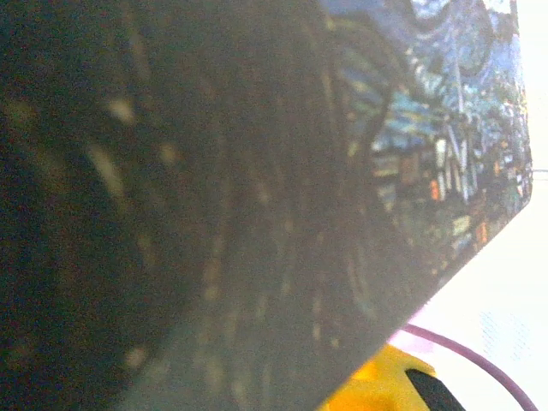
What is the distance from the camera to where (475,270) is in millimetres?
690

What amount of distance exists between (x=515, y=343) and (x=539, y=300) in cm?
10.0

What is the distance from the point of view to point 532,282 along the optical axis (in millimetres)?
660

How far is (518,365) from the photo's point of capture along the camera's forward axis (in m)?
0.613

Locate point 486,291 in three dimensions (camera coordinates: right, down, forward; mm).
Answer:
(439, 171, 671)

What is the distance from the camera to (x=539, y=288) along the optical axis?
654mm

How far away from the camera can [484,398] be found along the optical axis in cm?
59.4

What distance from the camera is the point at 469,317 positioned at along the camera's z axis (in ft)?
2.162

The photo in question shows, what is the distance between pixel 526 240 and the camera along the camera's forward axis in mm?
678

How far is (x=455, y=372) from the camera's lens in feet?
2.015

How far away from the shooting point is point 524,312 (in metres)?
0.644

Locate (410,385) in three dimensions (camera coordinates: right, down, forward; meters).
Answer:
(0.025, 0.031, 0.058)

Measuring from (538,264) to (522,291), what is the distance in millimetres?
65

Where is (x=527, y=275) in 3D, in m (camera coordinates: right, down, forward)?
(0.517, 0.137, 0.664)
